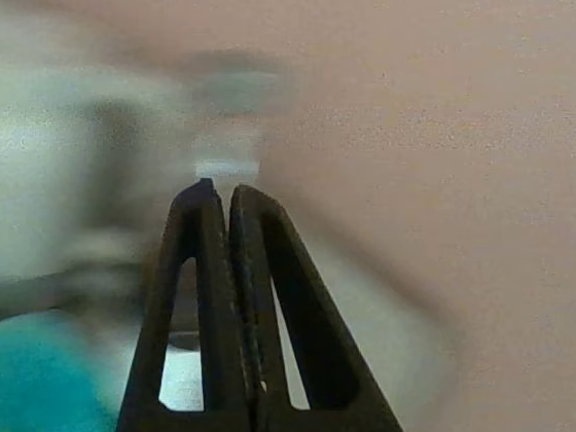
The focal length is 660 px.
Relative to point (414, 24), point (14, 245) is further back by 78 mm.
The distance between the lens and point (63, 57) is 359 mm.
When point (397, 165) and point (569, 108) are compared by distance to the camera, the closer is point (569, 108).
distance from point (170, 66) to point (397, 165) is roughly 180 mm
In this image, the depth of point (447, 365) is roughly 317 mm.
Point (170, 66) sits 425 mm from the camera.
